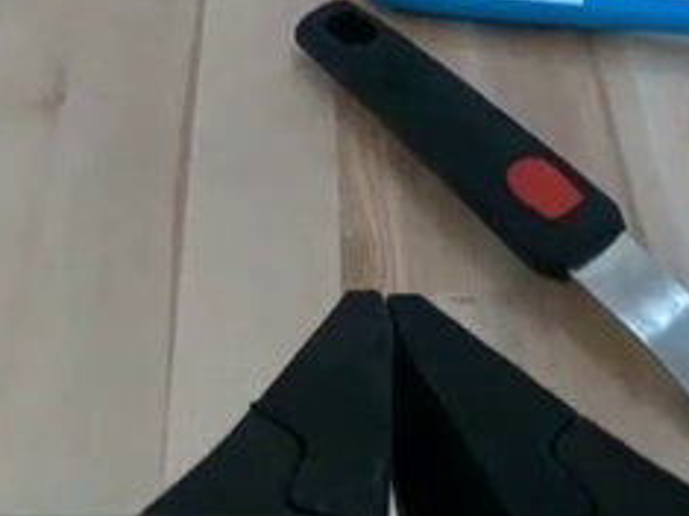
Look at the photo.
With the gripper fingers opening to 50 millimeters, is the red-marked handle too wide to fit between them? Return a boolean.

False

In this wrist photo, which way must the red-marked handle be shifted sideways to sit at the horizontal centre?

left

